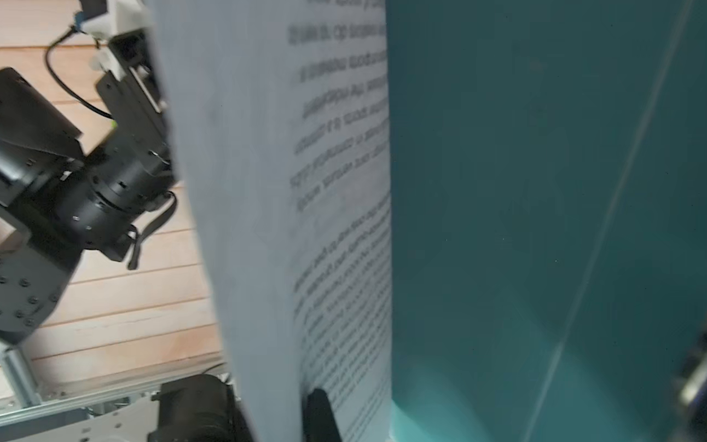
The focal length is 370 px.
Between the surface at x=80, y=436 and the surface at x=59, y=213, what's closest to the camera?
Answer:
The surface at x=59, y=213.
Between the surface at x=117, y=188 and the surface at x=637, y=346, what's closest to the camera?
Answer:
The surface at x=637, y=346.
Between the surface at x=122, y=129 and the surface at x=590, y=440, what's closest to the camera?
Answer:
The surface at x=590, y=440.
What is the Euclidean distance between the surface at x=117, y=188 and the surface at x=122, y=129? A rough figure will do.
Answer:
52 millimetres.
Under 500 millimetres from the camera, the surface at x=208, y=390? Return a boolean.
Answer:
True
